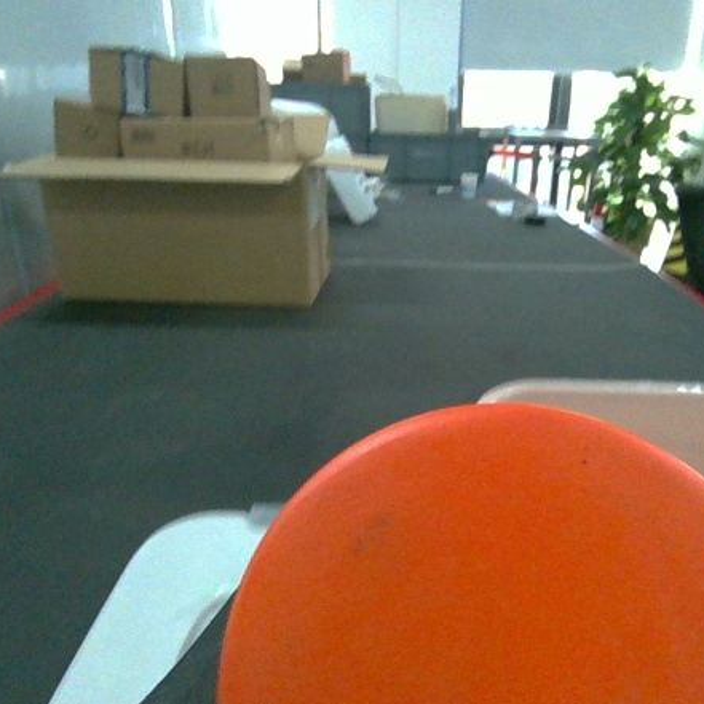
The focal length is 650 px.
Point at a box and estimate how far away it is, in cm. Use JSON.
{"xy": [225, 87], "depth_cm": 106.6}
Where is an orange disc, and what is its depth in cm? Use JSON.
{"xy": [502, 583], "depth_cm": 6.6}
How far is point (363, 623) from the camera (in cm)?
6.6
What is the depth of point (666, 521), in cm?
6.7
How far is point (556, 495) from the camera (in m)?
0.068
